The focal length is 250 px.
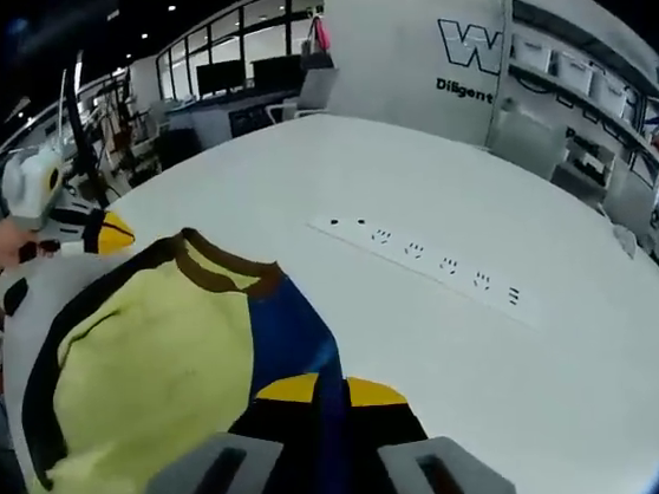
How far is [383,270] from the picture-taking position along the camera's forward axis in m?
0.245

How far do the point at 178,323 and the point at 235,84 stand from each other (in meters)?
2.985

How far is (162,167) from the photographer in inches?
82.00

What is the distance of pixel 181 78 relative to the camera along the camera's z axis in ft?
12.337

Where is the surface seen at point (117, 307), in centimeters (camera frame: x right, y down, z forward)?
(-22.4, 6.0, 18.6)

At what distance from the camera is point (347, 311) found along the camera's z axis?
0.207 metres

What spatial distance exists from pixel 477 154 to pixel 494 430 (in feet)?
2.296

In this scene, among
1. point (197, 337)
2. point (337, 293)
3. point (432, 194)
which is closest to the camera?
point (197, 337)

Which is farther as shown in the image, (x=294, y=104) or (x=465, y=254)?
(x=294, y=104)

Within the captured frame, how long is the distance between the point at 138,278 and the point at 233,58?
4617mm

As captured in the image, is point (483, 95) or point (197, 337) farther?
point (483, 95)

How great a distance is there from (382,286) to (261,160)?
383mm

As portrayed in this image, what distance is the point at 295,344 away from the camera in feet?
0.574

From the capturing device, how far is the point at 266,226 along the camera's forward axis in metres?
0.302

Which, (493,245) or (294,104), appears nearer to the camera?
(493,245)

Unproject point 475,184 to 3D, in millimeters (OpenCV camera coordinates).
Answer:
(284, -125, 418)

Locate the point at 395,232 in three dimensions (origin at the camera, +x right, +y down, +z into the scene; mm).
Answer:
(79, -18, 292)

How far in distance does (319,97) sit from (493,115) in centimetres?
153.2

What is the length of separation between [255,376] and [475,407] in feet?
0.549

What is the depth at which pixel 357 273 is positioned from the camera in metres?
0.241

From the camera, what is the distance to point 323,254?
0.262 meters

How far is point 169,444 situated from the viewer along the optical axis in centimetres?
10.3

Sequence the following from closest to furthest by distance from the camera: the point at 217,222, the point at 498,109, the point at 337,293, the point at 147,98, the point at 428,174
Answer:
the point at 337,293
the point at 217,222
the point at 428,174
the point at 498,109
the point at 147,98
